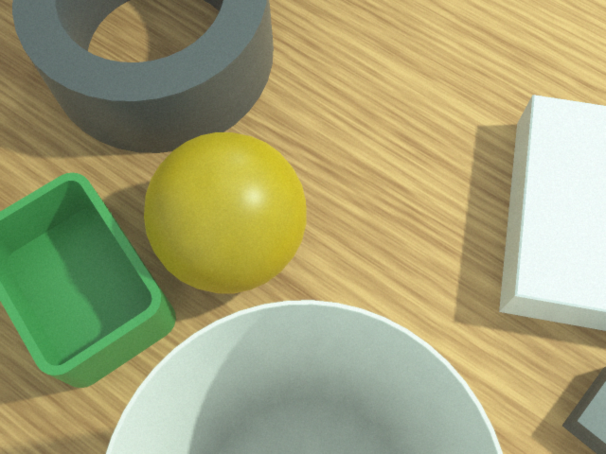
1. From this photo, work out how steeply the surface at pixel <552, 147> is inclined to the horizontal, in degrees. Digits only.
0
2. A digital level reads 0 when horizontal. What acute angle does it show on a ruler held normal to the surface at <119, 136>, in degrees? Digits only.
0
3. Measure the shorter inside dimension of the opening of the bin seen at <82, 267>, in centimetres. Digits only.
4.7
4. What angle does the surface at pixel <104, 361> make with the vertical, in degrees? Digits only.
0
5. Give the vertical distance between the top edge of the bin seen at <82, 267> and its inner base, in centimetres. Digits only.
2.9
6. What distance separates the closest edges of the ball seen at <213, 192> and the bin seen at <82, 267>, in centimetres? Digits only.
0.6
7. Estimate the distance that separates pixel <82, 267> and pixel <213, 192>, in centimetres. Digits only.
9.2
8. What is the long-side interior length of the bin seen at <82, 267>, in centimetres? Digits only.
6.8
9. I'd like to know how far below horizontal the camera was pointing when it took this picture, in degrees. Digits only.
69
